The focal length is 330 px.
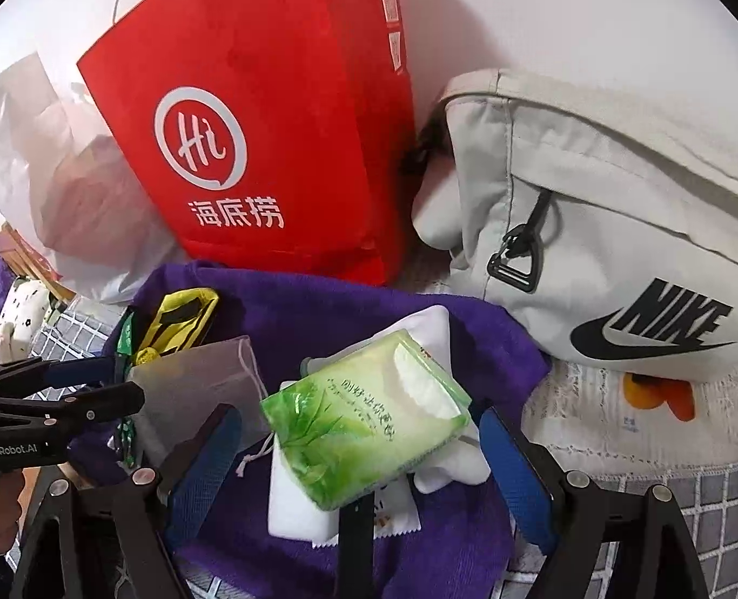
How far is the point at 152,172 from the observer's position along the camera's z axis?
0.736 feet

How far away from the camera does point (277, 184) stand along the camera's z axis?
0.201 meters

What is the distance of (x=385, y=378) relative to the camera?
13.7cm

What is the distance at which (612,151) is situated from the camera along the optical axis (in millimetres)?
123

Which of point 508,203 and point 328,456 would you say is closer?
point 328,456

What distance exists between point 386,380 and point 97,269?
1.099ft

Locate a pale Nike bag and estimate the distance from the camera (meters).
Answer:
(625, 253), 0.139 meters

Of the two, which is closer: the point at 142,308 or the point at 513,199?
the point at 513,199

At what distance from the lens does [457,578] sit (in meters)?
0.115

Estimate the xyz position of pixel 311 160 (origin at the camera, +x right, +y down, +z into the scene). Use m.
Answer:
(-0.033, -0.082, 0.182)

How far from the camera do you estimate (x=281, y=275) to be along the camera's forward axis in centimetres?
25.6

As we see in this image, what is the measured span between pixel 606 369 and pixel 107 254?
46.3 cm

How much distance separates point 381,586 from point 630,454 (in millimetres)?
184

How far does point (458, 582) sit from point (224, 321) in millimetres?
264

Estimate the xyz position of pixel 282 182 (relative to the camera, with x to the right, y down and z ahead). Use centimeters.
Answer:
(-5.4, -7.5, 19.9)

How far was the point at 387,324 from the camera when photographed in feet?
0.781

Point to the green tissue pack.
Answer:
[364, 420]

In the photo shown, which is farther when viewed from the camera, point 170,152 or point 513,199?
point 170,152

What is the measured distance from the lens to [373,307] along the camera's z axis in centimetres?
23.4
